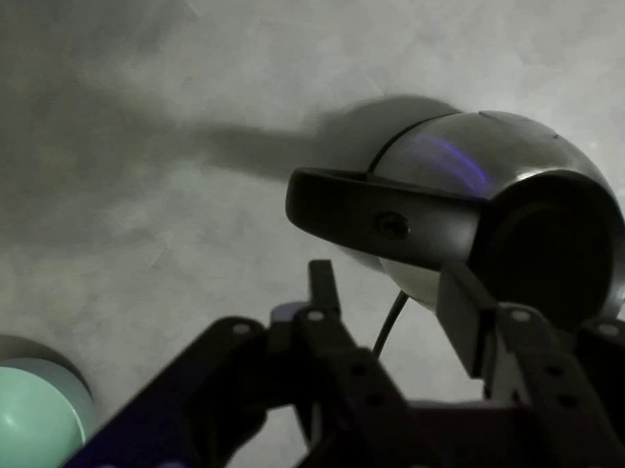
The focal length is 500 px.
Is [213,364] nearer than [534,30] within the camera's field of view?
Yes

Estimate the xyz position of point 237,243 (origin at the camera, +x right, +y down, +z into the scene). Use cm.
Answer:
(-7.6, 0.9, 49.9)

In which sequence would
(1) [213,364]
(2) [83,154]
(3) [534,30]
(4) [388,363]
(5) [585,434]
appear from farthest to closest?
1. (4) [388,363]
2. (2) [83,154]
3. (3) [534,30]
4. (1) [213,364]
5. (5) [585,434]

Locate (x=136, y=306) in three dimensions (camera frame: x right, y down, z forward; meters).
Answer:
(-0.184, 0.076, 0.516)

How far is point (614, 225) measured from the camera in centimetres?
27.2

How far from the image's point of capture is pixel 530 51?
0.46m

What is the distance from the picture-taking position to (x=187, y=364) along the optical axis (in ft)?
0.34

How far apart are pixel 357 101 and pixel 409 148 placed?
0.419 ft

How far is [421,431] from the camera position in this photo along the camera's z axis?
0.08 meters

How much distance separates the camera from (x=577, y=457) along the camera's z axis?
0.242 ft

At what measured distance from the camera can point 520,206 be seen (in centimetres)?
26.5

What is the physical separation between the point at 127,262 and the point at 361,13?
13.06 inches

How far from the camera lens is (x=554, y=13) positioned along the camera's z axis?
1.485 feet

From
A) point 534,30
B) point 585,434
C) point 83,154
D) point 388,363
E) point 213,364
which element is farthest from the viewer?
point 388,363

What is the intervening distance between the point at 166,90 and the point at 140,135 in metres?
0.05

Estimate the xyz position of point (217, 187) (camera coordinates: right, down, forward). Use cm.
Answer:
(-9.4, -4.6, 49.0)

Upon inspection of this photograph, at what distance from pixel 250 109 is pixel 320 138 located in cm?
7.2

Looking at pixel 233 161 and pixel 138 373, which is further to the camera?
pixel 138 373

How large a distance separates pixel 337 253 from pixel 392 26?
218 millimetres

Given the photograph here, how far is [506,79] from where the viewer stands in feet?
1.52

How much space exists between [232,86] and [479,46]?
0.23 m

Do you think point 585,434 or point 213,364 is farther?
point 213,364

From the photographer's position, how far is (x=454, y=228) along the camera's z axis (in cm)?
26.2
